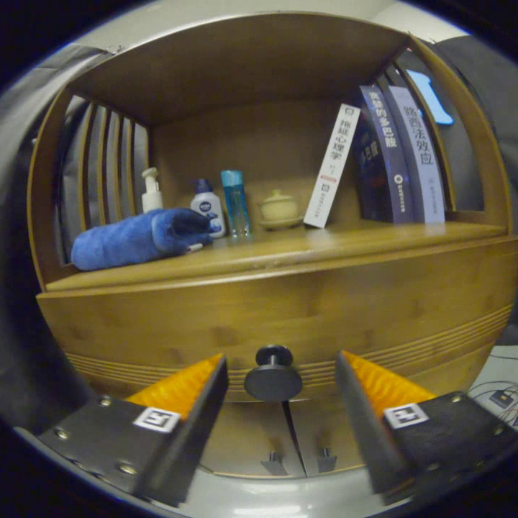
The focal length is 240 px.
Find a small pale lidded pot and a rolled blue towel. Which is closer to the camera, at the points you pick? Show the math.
Small pale lidded pot: at (278, 208), depth ≈ 39.3 cm
Rolled blue towel: at (137, 237), depth ≈ 21.7 cm
Comparison: 21.7 < 39.3
Answer: rolled blue towel
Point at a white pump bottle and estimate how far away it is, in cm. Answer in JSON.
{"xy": [151, 191], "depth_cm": 38.6}
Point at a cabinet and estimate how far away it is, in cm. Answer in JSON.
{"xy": [105, 360], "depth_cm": 17.1}
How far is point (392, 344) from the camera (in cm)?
17.1
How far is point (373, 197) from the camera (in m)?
0.365
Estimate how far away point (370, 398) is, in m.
0.087
